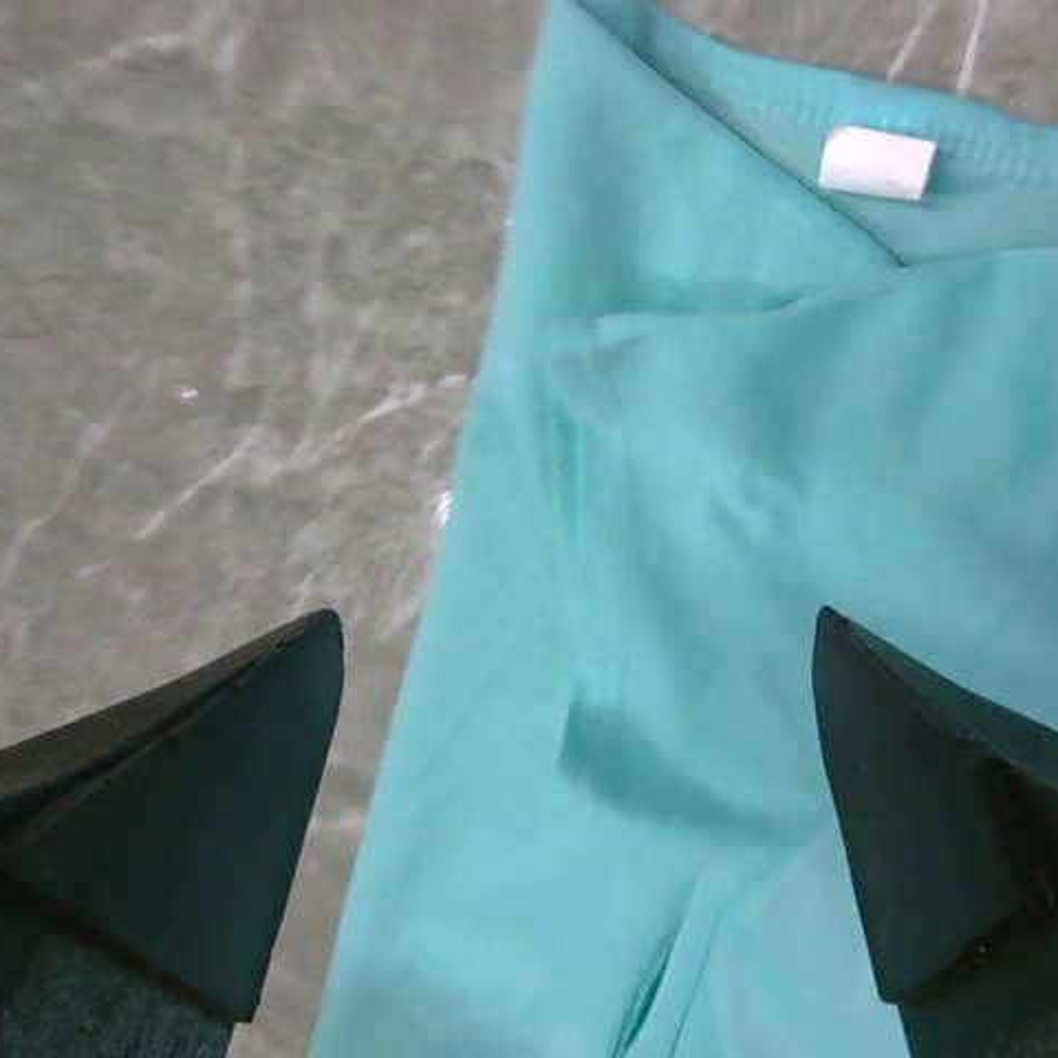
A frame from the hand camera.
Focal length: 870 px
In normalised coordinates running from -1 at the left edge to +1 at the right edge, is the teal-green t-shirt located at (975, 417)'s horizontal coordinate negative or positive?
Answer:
Positive.
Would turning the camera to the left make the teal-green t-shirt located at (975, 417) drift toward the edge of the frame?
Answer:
Yes.
